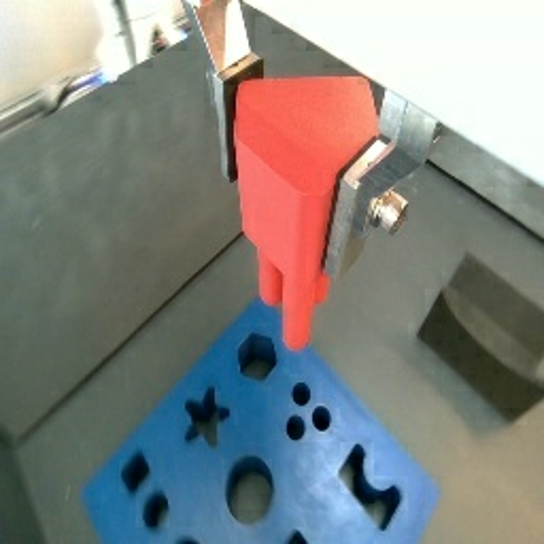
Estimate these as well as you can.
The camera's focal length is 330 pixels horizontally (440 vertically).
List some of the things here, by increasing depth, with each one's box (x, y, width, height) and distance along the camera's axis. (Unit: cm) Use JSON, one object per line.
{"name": "blue shape sorting board", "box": [83, 302, 355, 242], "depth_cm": 29.9}
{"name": "dark gray block", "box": [419, 255, 125, 164], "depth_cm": 35.5}

